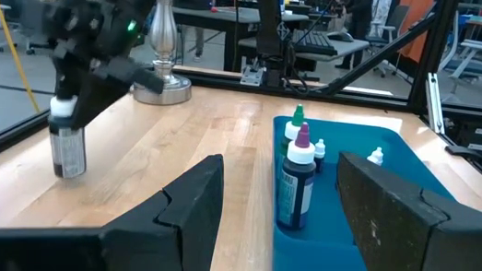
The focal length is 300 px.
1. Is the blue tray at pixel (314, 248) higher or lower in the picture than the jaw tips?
lower
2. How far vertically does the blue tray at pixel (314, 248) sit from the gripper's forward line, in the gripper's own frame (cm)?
down by 12.8 cm
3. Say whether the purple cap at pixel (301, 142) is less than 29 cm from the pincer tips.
yes
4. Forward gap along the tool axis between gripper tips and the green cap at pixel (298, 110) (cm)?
23.4 cm
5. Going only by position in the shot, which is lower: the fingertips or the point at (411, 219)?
the point at (411, 219)
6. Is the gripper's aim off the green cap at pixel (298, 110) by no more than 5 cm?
no
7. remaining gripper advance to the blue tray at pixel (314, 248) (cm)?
8.6 cm
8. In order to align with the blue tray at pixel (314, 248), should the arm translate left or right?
right
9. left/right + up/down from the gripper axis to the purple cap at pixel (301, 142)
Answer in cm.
right by 4.2 cm and down by 8.3 cm
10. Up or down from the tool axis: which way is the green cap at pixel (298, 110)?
down
